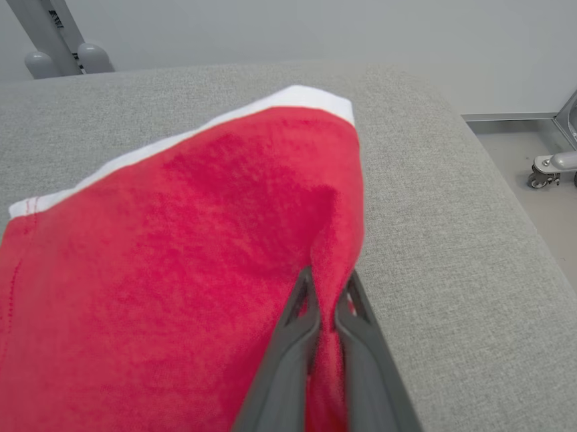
- lens-to-pixel (436,13) distance (cm): 52
- distance from camera to pixel (573,16) (cm): 51
- pixel (285,23) to pixel (53,50) straight line (cm): 35
- pixel (575,38) depth value (cm): 54
- pixel (369,31) camera range (cm): 54
